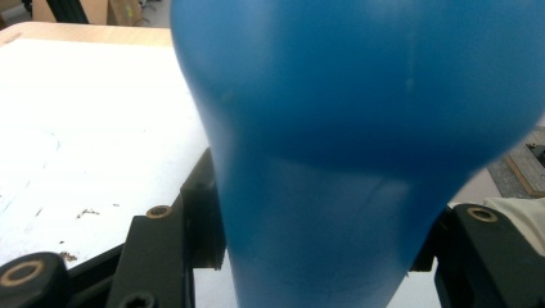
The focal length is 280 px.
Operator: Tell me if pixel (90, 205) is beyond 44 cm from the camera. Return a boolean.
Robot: False
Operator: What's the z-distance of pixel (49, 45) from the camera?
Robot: Roughly 39.9 cm.
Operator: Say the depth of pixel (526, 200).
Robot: About 35.9 cm from the camera.
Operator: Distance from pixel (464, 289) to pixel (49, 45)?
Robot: Straight line: 53.1 cm.
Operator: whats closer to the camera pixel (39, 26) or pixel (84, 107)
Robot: Pixel (84, 107) is the nearer one.
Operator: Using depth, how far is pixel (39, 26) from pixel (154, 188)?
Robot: About 45.0 cm apart.
